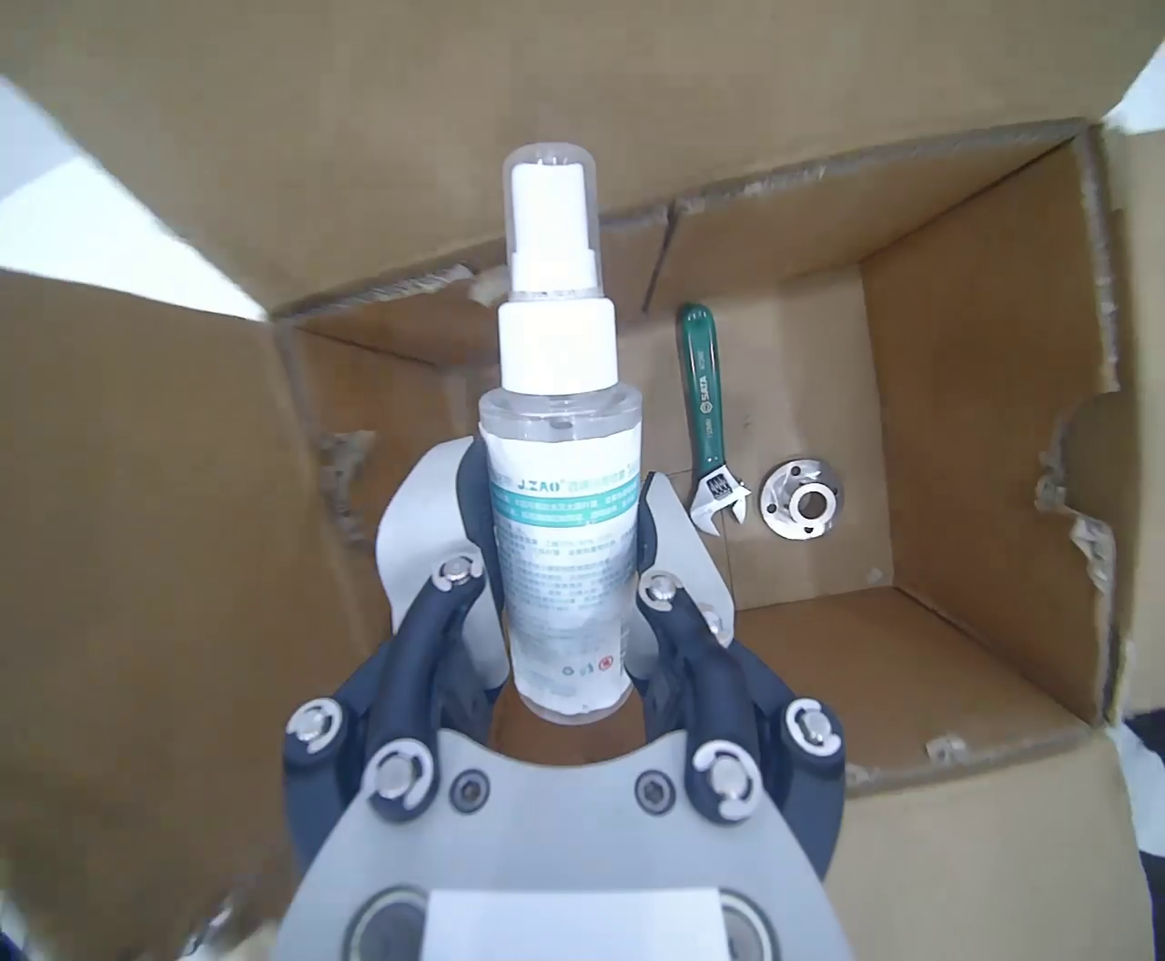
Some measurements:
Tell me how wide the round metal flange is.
About 53 mm.
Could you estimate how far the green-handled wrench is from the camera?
About 285 mm.
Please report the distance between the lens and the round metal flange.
About 290 mm.
